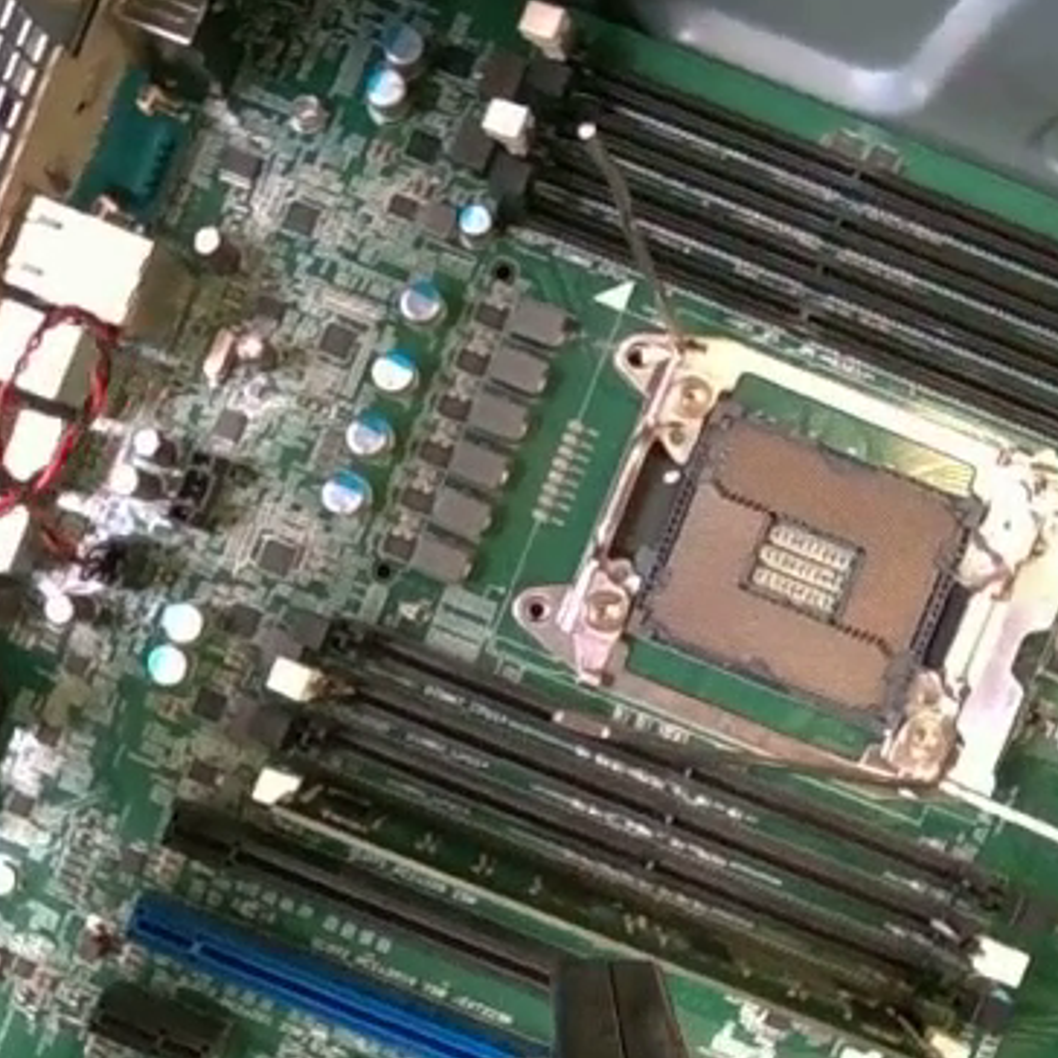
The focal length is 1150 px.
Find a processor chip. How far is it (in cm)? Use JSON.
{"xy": [806, 559], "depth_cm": 23.7}
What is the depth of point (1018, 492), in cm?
23.6
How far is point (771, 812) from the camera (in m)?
0.231
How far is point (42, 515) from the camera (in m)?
0.231
